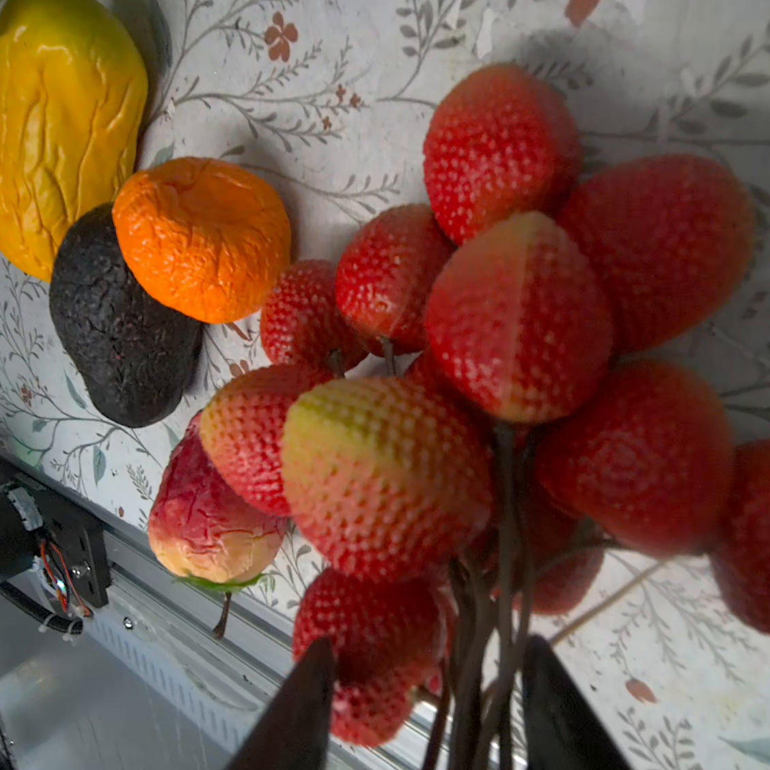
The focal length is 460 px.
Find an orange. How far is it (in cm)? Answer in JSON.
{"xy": [200, 217], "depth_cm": 14.0}
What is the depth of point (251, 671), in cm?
26.7
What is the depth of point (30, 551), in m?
0.355
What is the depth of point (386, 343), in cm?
12.3
